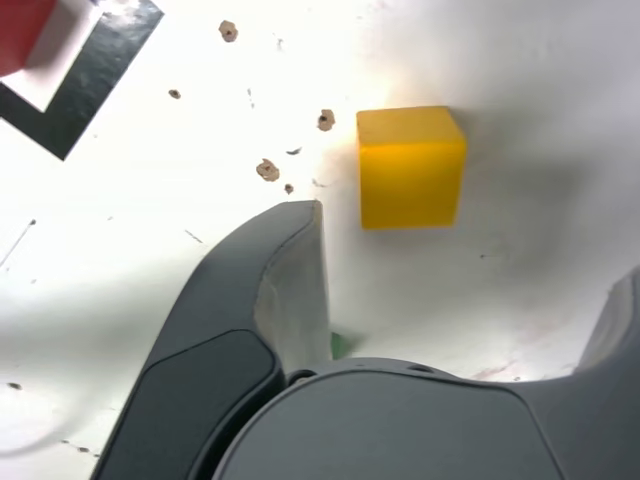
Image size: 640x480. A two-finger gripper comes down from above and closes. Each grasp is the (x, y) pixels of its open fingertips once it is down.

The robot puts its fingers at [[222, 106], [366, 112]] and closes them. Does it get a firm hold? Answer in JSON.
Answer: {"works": false, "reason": "finger_hits_object"}

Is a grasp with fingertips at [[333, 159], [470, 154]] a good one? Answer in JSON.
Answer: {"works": true}

